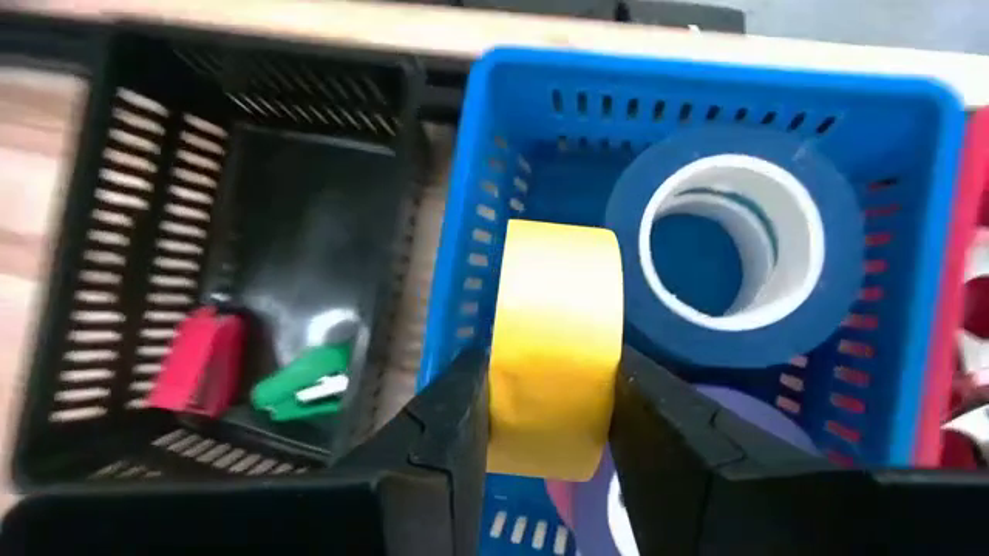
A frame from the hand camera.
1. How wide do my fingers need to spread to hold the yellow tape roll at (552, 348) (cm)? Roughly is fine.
2 cm
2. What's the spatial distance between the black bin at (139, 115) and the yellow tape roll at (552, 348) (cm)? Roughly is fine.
17 cm
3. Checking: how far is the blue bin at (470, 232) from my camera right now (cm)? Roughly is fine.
14 cm
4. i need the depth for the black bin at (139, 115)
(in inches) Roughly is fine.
7 in
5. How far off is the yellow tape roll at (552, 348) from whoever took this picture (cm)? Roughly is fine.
9 cm
